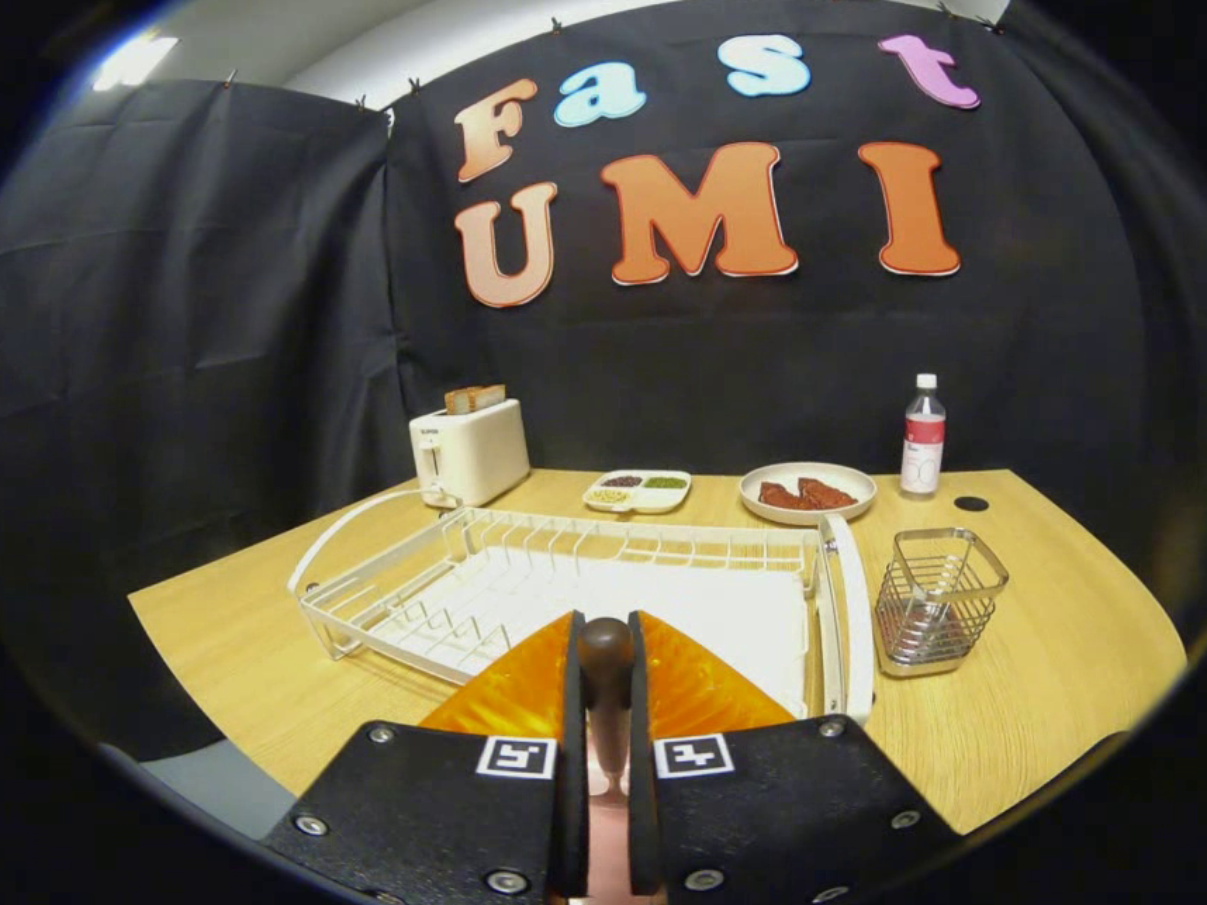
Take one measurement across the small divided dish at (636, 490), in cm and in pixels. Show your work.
Real span ≈ 15.3 cm
Edges: (587, 488), (687, 493)
Apparent span = sqrt((687 - 587)^2 + (493 - 488)^2) = 100 px
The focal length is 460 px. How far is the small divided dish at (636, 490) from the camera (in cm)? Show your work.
Depth = focal length * real span / apparent span = 460 * 15.3 / 100 = 70.4 cm
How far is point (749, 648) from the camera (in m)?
0.298
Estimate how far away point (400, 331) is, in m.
1.068
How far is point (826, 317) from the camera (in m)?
0.674
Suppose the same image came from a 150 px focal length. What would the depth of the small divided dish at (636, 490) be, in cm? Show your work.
Depth = focal length * real span / apparent span = 150 * 15.3 / 100 = 22.9 cm
